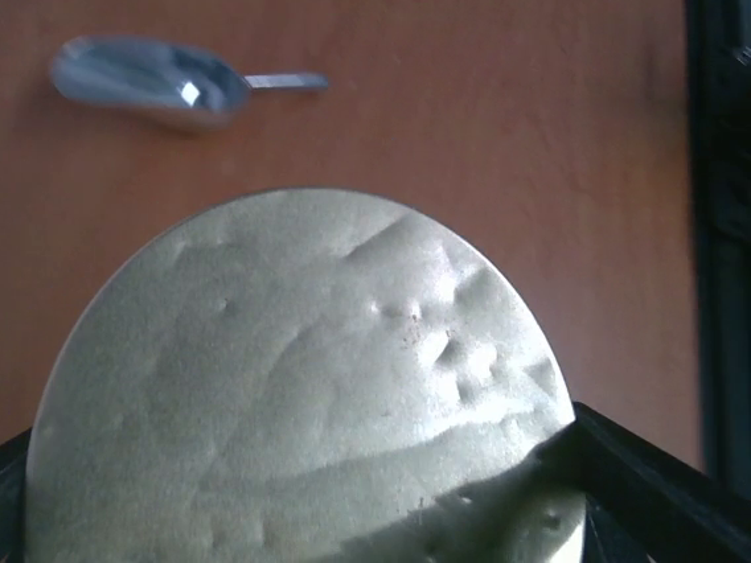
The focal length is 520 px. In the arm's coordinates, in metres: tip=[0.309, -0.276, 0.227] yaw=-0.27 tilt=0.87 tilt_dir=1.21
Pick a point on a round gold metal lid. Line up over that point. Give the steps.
Round gold metal lid: at (306, 378)
Going straight down, the gripper lands at: (326, 434)
Error right in the picture ≈ -0.006 m
Error up in the picture ≈ 0.006 m
Picture right, in the arm's axes = (cos(yaw), sin(yaw)) = (cos(-0.27), sin(-0.27)) = (0.964, -0.267)
Picture up, in the arm's axes = (-sin(yaw), cos(yaw)) = (0.267, 0.964)
Move = error right * picture right + error up * picture up = -0.006 * (0.964, -0.267) + 0.006 * (0.267, 0.964) = (-0.004, 0.007) m
Goal = tip + move = (0.309, -0.276) + (-0.004, 0.007) = (0.305, -0.269) m
Distance to move = sqrt((-0.004)^2 + 0.007^2) = 0.008 m
Lined up before the move (within 0.02 m)? 0.008 < 0.02, so yes
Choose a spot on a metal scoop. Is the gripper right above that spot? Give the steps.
Metal scoop: at (183, 86)
Going straight down, the gripper lands at: (326, 434)
Error right in the picture ≈ -0.076 m
Error up in the picture ≈ 0.229 m
Picture right, in the arm's axes = (cos(yaw), sin(yaw)) = (cos(-0.27), sin(-0.27)) = (0.964, -0.267)
Picture up, in the arm's axes = (-sin(yaw), cos(yaw)) = (0.267, 0.964)
Move = error right * picture right + error up * picture up = -0.076 * (0.964, -0.267) + 0.229 * (0.267, 0.964) = (-0.012, 0.241) m
Goal = tip + move = (0.309, -0.276) + (-0.012, 0.241) = (0.297, -0.035) m
Distance to move = sqrt((-0.012)^2 + 0.241^2) = 0.241 m
Lined up (within 0.02 m)? 0.241 >= 0.02, so no
